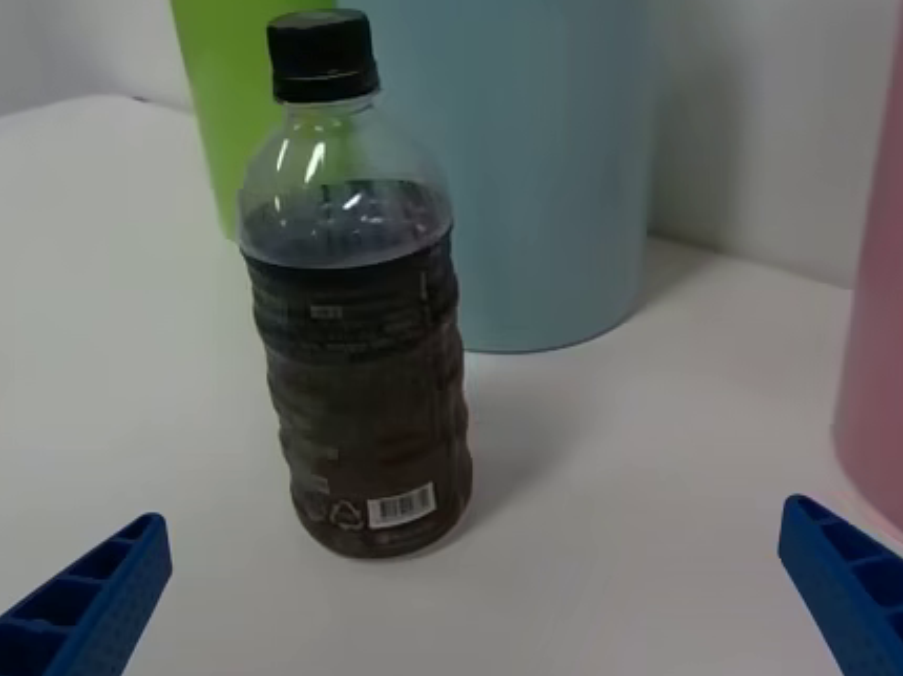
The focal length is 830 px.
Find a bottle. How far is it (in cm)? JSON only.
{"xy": [347, 250], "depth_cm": 23.7}
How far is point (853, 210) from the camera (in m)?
0.439
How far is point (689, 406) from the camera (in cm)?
36.7
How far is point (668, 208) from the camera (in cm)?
51.2
